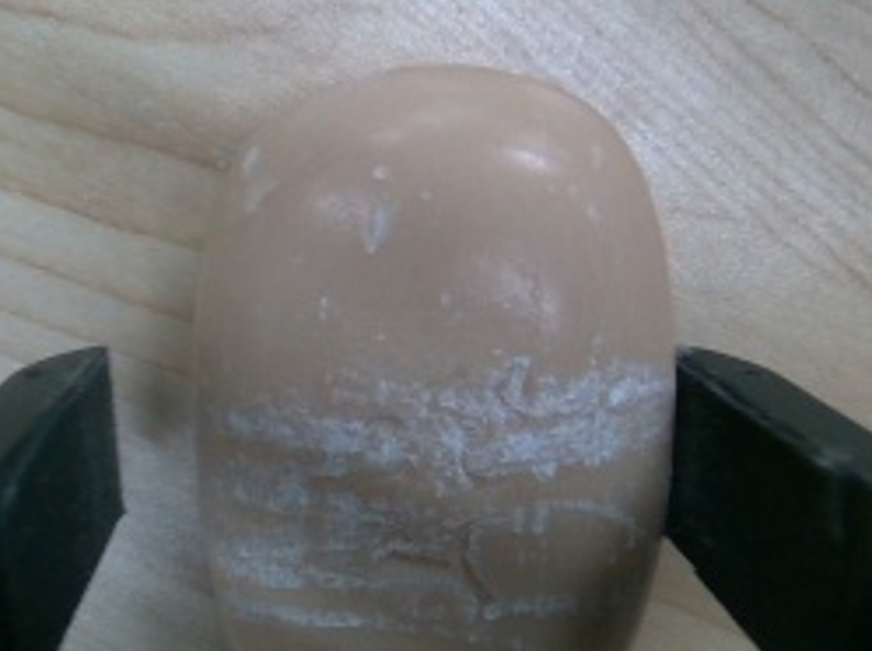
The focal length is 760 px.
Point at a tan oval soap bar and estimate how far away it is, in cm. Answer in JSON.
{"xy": [432, 369], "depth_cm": 7.0}
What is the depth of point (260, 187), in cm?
7.2
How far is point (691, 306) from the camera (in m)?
0.106
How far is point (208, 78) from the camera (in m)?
0.098
